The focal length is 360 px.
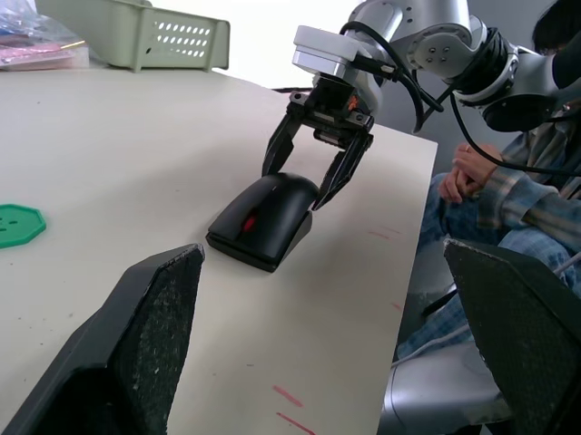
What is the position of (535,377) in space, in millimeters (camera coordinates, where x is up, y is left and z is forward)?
(-31, -47, 67)

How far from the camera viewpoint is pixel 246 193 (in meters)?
0.287

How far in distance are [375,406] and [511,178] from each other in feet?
2.592

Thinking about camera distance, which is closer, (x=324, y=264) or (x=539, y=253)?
(x=324, y=264)

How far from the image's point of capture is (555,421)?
6.2 cm

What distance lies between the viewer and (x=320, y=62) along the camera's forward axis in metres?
0.259

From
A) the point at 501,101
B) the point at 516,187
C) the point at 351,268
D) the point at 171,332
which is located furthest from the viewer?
the point at 516,187

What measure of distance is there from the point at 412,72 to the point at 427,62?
0.031 meters

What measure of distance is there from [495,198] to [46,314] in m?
0.878

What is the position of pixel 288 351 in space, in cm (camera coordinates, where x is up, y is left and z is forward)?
(-7.2, 0.2, 19.0)

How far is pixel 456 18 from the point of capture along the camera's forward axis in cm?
29.1

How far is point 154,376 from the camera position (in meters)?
0.068

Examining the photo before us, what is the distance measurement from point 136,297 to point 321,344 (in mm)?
153

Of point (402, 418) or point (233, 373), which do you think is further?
point (402, 418)

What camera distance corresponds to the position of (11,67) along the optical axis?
492 millimetres

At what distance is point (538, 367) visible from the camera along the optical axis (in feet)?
0.216

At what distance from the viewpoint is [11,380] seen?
14.4cm

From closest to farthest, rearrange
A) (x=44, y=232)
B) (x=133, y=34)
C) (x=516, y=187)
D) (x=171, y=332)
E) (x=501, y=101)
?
(x=171, y=332), (x=44, y=232), (x=501, y=101), (x=133, y=34), (x=516, y=187)

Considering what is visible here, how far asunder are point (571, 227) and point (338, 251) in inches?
25.93

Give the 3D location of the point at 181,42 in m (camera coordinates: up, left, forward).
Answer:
(0.357, 0.225, 0.714)

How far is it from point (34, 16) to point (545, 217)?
1.049 meters

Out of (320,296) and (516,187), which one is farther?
(516,187)

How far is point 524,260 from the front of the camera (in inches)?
2.97
